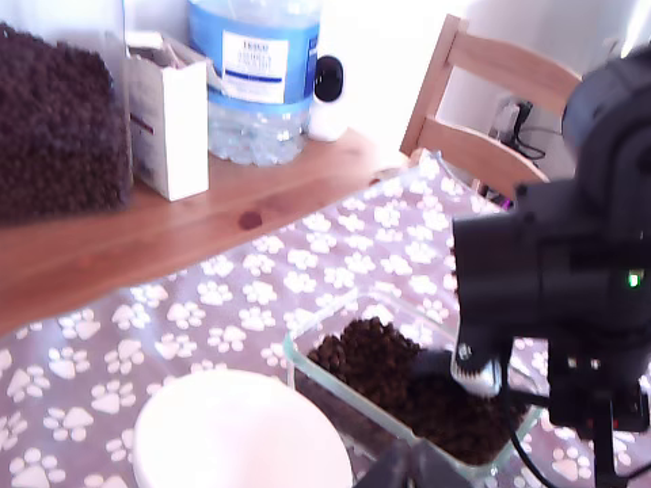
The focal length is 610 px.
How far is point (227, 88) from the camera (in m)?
0.71
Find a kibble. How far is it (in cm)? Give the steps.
Location: (41, 119)
Endpoints: (26, 32), (51, 216)
Size in the image = √((51 − 26)² + (216 − 32)²) = 186 px
Physical size ≈ 16.7 cm
Depth = focal length × physical size ÷ size in the image = 610 × 16.7 ÷ 186 = 54.8 cm
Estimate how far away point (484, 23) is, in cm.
125.1
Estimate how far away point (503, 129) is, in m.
1.54
